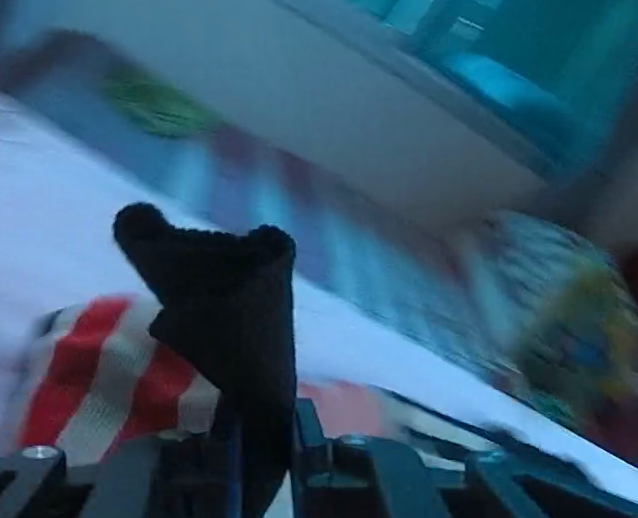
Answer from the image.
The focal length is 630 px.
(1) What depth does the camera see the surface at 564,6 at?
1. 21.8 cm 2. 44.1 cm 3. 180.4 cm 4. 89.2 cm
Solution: 3. 180.4 cm
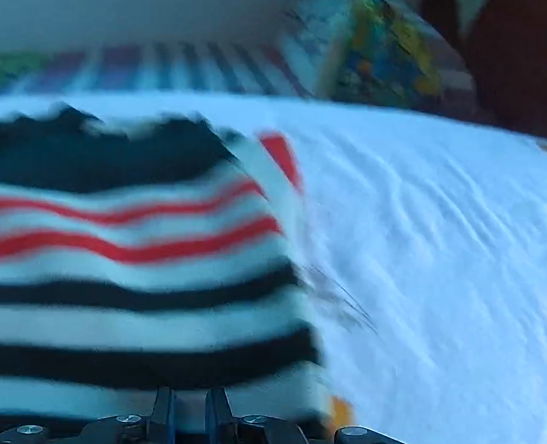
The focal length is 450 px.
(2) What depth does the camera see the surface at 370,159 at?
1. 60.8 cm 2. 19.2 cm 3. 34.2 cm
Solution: 3. 34.2 cm
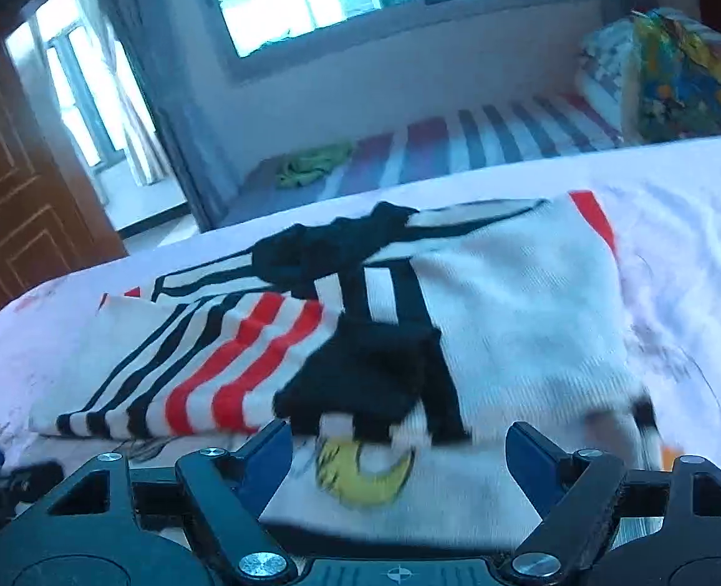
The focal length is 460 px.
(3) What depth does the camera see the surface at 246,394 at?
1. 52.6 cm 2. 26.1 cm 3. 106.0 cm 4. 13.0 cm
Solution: 2. 26.1 cm
